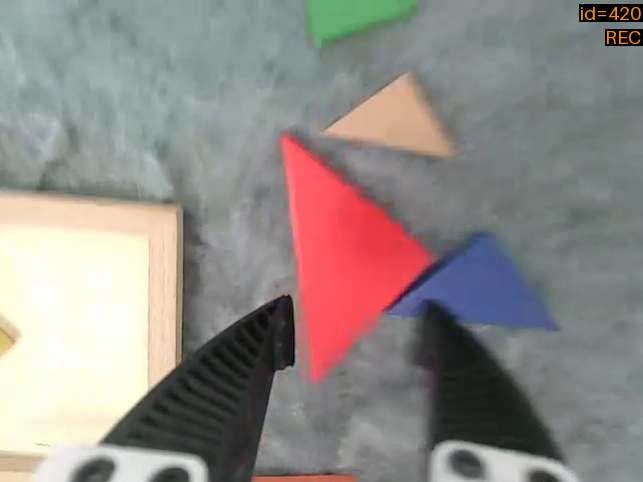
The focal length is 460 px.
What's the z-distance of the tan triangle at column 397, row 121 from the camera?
6.2 inches.
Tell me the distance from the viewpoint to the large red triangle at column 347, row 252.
6.6 inches.
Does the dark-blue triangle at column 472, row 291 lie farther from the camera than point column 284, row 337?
Yes.
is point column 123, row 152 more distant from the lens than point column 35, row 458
No.
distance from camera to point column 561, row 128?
6.6 inches.
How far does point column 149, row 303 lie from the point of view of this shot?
6.6 inches.
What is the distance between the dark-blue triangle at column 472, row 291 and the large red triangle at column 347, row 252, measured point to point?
2.0 inches.
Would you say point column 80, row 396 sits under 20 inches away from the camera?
Yes.
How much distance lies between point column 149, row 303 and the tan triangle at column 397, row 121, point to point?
4.4 inches.
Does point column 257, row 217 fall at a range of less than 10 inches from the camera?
Yes.
